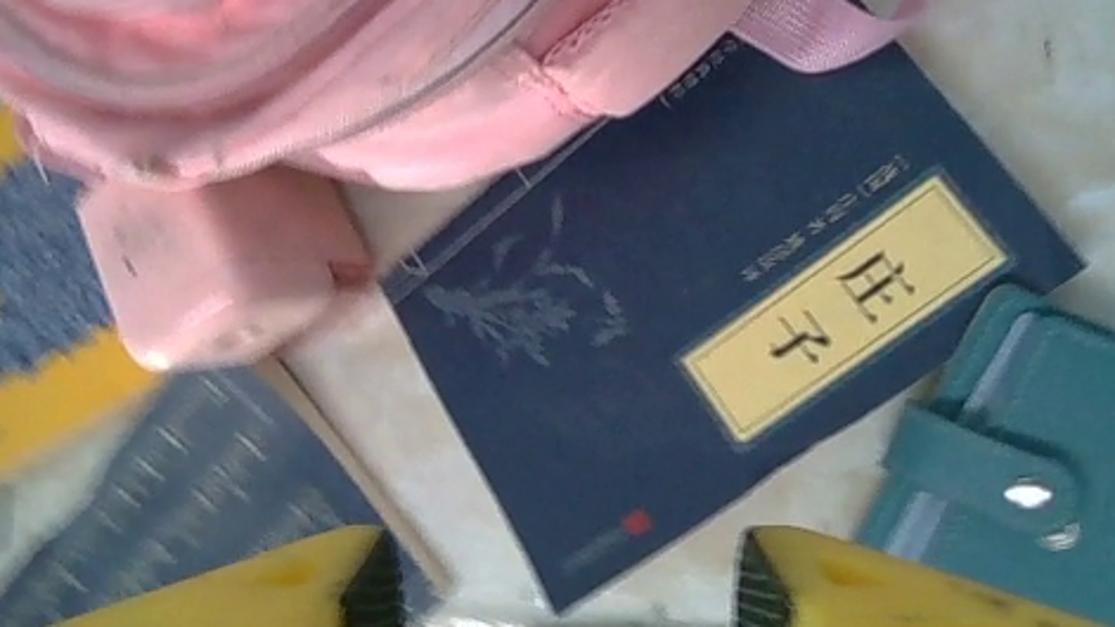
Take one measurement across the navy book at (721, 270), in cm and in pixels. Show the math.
Physical size: about 18.4 cm
Opposite edges: (464, 441), (958, 115)
Size in pixels = sqrt((958 - 464)^2 + (441 - 115)^2) = 592 px
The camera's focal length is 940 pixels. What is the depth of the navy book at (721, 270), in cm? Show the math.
Distance from the camera = focal length * physical size / size in pixels = 940 * 18.4 / 592 = 29.2 cm
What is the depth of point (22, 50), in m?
0.274
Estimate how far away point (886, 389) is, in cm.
26.4
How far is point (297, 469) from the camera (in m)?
0.344
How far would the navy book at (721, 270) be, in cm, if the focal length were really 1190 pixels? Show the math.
Distance from the camera = focal length * physical size / size in pixels = 1190 * 18.4 / 592 = 37.0 cm
